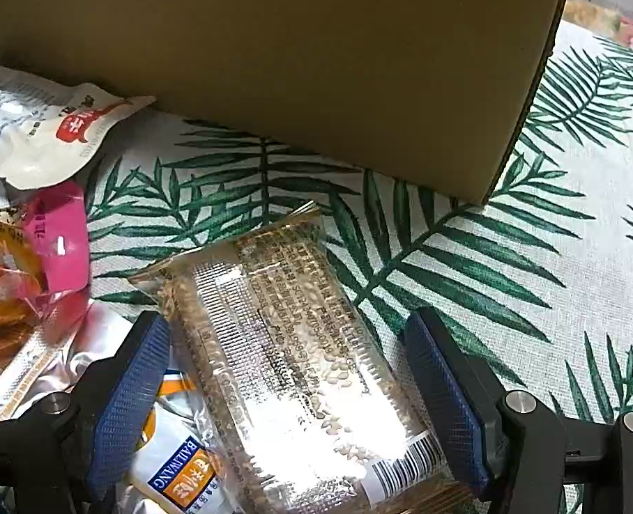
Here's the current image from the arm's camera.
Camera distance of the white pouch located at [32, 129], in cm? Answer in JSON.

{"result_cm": 15.1}

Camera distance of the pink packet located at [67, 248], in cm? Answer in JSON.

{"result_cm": 12.8}

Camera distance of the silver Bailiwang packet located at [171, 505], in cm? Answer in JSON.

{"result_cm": 8.9}

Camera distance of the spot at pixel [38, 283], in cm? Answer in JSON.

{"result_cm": 11.4}

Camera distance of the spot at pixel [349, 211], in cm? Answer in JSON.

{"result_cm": 15.3}

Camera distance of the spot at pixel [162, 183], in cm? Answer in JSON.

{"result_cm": 16.0}

